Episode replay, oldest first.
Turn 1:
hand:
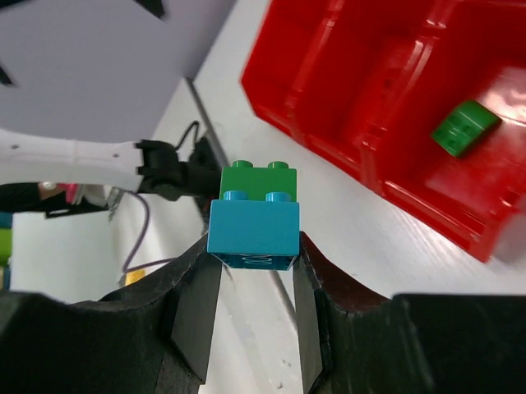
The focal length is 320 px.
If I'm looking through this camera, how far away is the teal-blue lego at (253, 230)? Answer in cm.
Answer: roughly 11.2 cm
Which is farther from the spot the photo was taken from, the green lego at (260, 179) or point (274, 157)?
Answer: point (274, 157)
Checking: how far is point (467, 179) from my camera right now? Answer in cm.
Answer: roughly 29.2 cm
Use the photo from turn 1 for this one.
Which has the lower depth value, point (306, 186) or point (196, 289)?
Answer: point (196, 289)
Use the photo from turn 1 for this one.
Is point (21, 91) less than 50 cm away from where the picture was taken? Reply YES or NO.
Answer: NO
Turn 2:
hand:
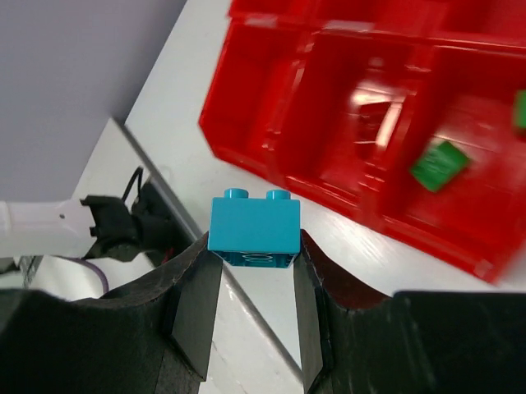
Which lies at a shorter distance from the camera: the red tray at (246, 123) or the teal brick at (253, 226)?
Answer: the teal brick
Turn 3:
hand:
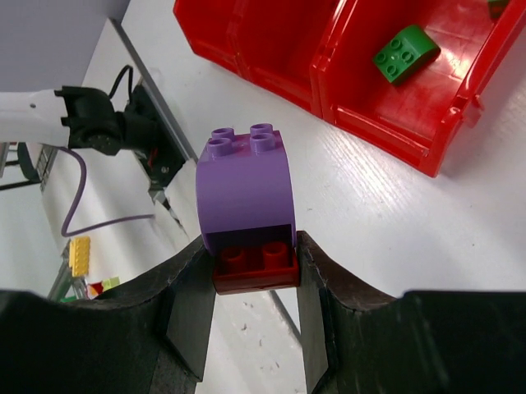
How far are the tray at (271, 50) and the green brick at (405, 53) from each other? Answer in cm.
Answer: roughly 15.3 cm
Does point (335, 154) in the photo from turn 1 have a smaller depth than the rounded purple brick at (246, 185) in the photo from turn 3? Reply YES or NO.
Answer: NO
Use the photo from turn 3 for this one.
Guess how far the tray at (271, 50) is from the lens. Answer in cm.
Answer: roughly 37.1 cm
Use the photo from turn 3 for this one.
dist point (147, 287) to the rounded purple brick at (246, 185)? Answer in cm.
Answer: roughly 4.4 cm
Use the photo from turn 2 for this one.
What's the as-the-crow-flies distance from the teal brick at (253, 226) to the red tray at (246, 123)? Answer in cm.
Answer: roughly 37.0 cm
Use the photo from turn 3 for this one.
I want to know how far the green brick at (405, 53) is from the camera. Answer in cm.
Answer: roughly 28.1 cm
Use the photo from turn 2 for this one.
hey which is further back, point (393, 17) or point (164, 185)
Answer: point (164, 185)
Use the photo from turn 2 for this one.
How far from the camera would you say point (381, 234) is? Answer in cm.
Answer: roughly 35.6 cm
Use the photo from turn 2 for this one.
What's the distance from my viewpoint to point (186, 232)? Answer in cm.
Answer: roughly 51.7 cm
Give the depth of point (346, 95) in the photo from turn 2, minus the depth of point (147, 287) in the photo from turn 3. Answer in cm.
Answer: 30.2 cm
